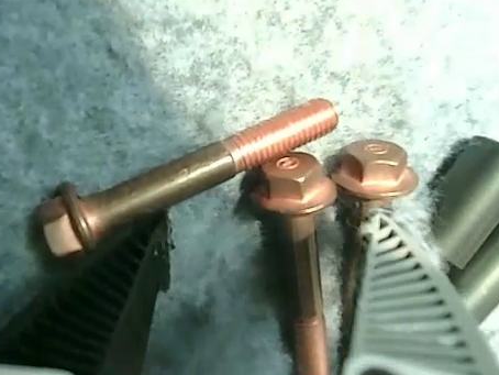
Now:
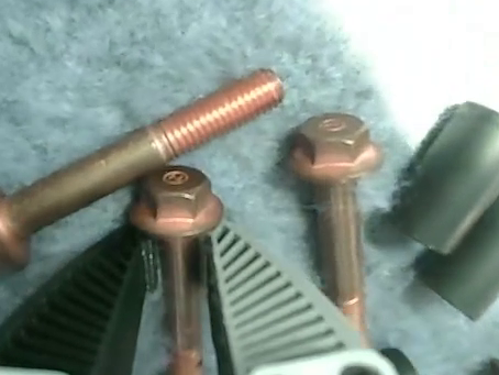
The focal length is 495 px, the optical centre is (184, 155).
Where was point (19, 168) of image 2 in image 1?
[98, 172]
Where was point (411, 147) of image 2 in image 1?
[429, 174]
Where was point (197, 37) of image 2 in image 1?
[266, 65]
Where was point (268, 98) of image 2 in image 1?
[326, 122]
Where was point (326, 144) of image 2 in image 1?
[374, 164]
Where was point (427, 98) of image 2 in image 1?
[445, 132]
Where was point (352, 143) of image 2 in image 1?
[396, 165]
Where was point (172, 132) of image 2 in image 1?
[244, 146]
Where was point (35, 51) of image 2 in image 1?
[128, 65]
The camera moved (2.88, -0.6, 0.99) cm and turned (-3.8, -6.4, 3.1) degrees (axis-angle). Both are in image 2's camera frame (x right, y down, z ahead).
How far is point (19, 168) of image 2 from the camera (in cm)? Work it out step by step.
In image 1: (98, 172)
Lens distortion: small
Without the rotation = (98, 172) rotated by (3.8, 6.4, -3.1) degrees = (154, 142)
Parallax in x = 154 − 19 = 135 px
Pixels from centre = 154 − 184 = -30 px
Depth = (focal length × move right − pixels from centre × move ahead) / parallax = (495 × 2.88 − (-30) × 0.99) / 135 = (1425.6 − (-29.7)) / 135 = 1455.3 / 135 = 10.8 cm
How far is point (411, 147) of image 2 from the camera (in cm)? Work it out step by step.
In image 1: (429, 174)
Lens distortion: small
Without the rotation = (429, 174) rotated by (3.8, 6.4, -3.1) degrees = (502, 126)
Parallax in x = 502 − 411 = 91 px
Pixels from centre = 502 − 184 = 318 px
Depth = (focal length × move right − pixels from centre × move ahead) / parallax = (495 × 2.88 − 318 × 0.99) / 91 = (1425.6 − 314.82) / 91 = 1110.78 / 91 = 12.2 cm
